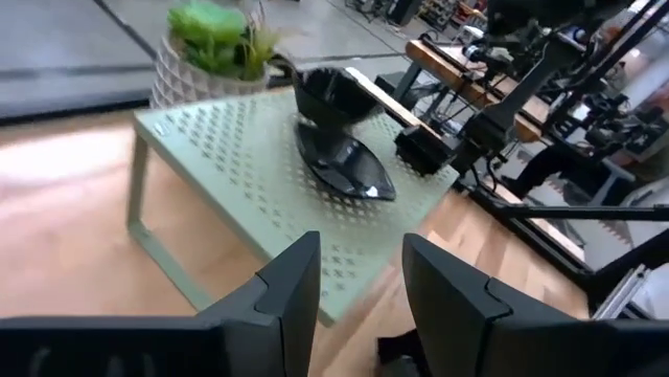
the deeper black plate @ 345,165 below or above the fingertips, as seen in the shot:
above
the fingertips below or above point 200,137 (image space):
below
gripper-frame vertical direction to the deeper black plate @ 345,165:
down
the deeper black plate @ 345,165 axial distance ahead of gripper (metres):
0.192
